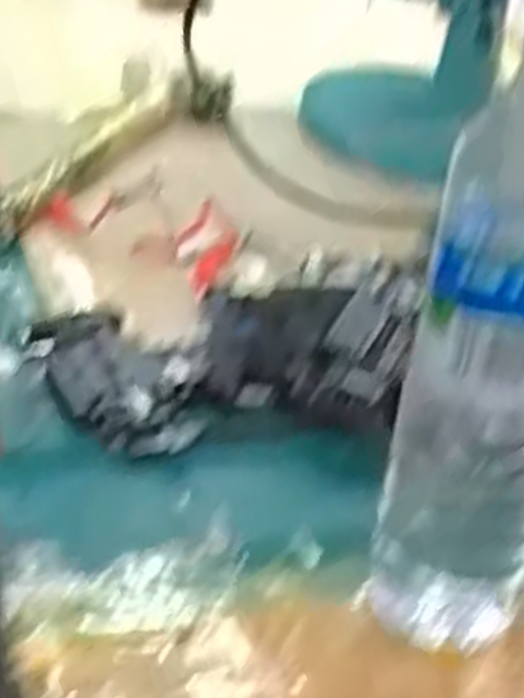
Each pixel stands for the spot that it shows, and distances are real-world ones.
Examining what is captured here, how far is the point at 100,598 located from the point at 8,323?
0.211 metres

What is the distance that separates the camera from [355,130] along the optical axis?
0.908 m

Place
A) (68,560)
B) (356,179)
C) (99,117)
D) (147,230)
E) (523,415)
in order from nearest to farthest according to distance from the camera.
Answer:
(523,415) < (68,560) < (147,230) < (99,117) < (356,179)

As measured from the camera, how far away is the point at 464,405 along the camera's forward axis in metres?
0.393

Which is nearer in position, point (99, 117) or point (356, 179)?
point (99, 117)

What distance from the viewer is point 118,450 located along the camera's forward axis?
1.662 ft

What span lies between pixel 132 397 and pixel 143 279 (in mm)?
144

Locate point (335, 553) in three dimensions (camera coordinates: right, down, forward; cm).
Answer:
(3.0, 8.4, 47.7)

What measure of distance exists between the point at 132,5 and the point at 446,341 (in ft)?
3.028

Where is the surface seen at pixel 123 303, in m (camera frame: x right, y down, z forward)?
(-0.074, -0.024, 0.633)

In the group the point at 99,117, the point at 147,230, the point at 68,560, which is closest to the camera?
the point at 68,560

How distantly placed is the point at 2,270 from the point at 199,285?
4.52 inches

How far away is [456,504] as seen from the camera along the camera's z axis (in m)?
0.415

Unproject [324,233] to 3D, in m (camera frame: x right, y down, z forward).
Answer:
(0.037, -0.067, 0.708)

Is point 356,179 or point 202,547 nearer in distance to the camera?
point 202,547

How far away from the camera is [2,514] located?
1.524 feet

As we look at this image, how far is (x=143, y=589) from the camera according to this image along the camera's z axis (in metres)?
0.440

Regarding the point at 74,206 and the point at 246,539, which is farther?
the point at 74,206

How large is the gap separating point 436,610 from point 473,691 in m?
0.034

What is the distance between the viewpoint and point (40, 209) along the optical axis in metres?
0.698

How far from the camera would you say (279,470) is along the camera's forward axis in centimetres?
52.1

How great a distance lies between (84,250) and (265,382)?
0.172 meters

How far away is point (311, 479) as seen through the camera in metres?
0.517
